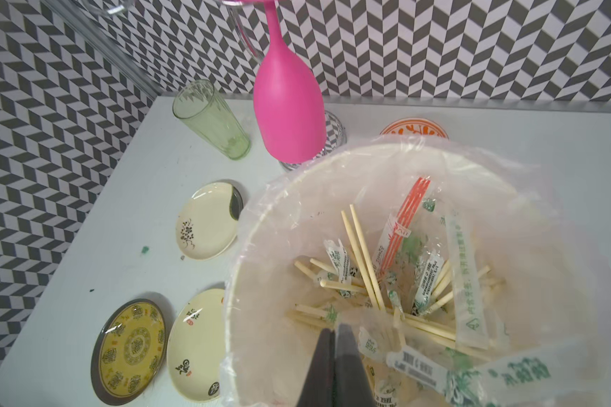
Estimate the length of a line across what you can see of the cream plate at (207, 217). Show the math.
Physical span ≈ 15.3 cm
Edge pixels: (199, 259), (216, 182)
Span in pixels = √((216 − 199)² + (259 − 182)²) = 79 px
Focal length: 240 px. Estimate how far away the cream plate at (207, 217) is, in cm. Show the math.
Distance from the camera = focal length × physical span / span in pixels = 240 × 15.3 / 79 = 46.5 cm
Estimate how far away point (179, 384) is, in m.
0.362
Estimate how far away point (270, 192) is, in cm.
16.9
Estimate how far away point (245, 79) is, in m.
0.567
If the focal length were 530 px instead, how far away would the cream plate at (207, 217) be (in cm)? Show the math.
Distance from the camera = focal length × physical span / span in pixels = 530 × 15.3 / 79 = 102.6 cm
